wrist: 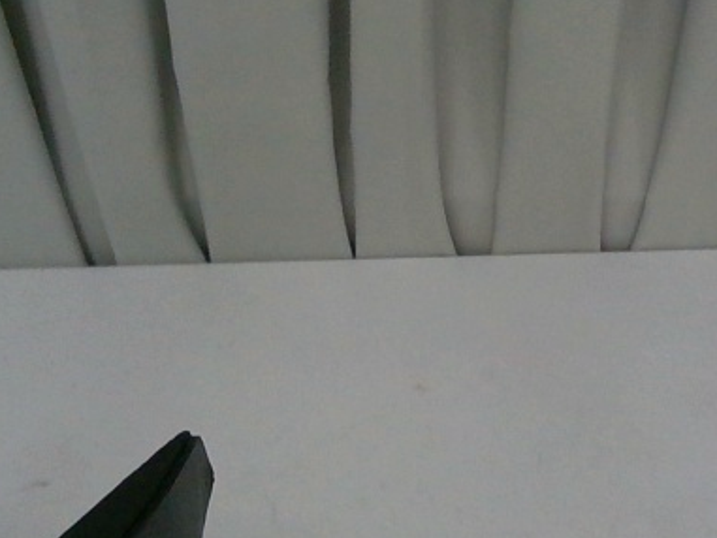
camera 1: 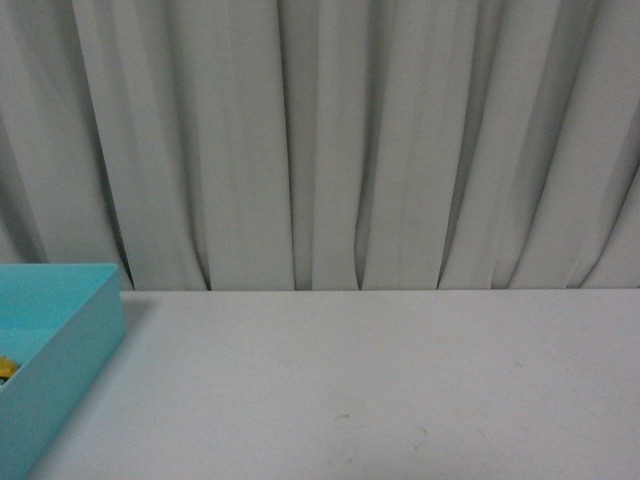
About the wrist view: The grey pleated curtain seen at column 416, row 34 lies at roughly 474 millimetres from the camera.
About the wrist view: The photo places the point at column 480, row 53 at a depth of 510 millimetres.
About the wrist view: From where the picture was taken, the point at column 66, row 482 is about 458 millimetres away.
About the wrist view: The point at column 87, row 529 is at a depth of 80 millimetres.
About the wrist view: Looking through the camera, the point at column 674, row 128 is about 526 millimetres away.
